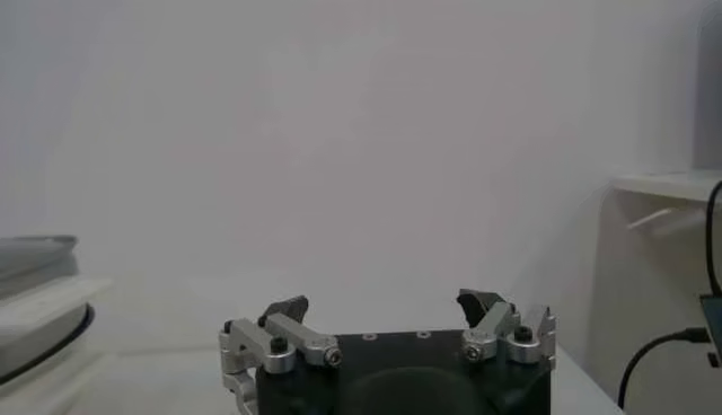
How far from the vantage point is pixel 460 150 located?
0.572 m

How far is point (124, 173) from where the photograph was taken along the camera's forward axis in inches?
21.73

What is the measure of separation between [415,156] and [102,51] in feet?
1.553

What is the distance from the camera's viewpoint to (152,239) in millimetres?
571

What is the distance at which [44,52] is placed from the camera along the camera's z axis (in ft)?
1.714

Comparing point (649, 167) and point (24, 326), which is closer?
point (24, 326)

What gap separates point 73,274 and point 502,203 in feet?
1.808

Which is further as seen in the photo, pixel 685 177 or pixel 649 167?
pixel 649 167

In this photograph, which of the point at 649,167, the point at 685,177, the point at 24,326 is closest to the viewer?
the point at 24,326

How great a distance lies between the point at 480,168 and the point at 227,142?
384 mm

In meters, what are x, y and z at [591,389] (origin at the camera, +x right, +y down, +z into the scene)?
(0.272, 0.213, 0.446)

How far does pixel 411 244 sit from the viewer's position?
0.592 m

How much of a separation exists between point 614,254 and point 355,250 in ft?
1.384

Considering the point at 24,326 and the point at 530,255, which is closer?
the point at 24,326

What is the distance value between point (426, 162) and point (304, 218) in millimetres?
207

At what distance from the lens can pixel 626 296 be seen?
600mm

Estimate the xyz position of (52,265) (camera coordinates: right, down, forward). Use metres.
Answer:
(-0.265, 0.045, 0.314)

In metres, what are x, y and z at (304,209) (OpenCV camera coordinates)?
(-0.094, -0.004, 0.574)

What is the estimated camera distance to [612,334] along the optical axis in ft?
2.051

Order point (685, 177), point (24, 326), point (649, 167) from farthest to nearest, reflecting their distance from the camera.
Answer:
point (649, 167) → point (685, 177) → point (24, 326)

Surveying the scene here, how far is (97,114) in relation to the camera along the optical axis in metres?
0.537

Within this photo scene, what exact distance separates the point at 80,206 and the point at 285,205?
306 millimetres

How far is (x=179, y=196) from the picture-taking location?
0.561 meters
